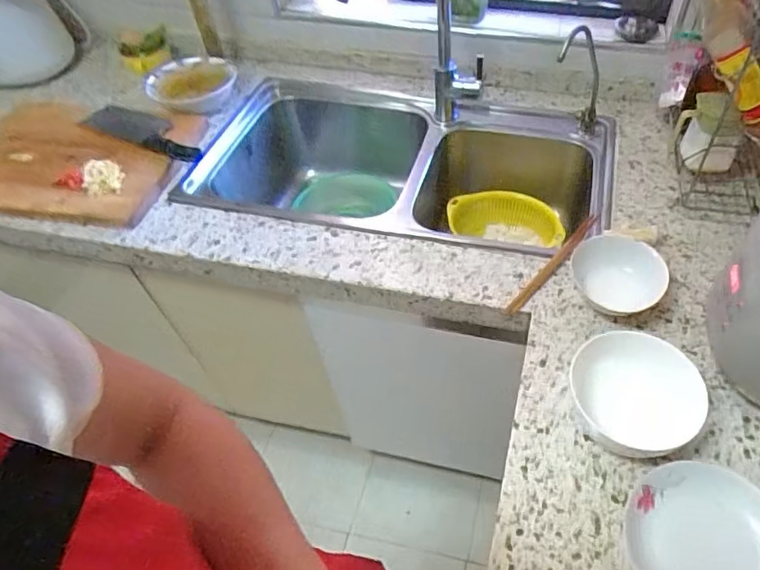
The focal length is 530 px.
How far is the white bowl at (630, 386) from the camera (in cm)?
64.5
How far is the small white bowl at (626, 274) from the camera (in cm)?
76.5
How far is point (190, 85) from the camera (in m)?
1.05
